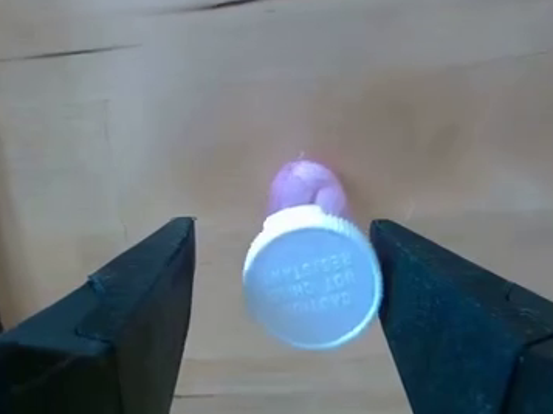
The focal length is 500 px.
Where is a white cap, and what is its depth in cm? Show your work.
Location: (312, 279)
Opposite edges: (243, 277), (381, 277)
Apparent span = 381 - 243 = 138 px
Physical span ≈ 2.7 cm
Depth = focal length · physical span / apparent span = 500 · 2.7 / 138 = 9.8 cm
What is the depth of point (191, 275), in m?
0.10
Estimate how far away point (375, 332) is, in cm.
16.4
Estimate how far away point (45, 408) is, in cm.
3.8
